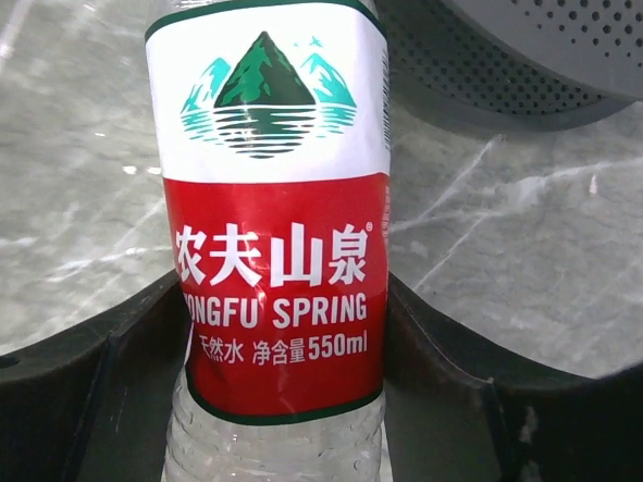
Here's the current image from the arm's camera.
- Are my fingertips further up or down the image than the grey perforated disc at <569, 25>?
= down
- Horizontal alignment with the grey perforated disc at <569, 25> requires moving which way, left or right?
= right
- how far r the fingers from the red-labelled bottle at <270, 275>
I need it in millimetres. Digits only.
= 49
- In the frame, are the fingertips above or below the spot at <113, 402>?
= above
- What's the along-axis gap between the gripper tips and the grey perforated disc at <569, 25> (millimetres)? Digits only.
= 53
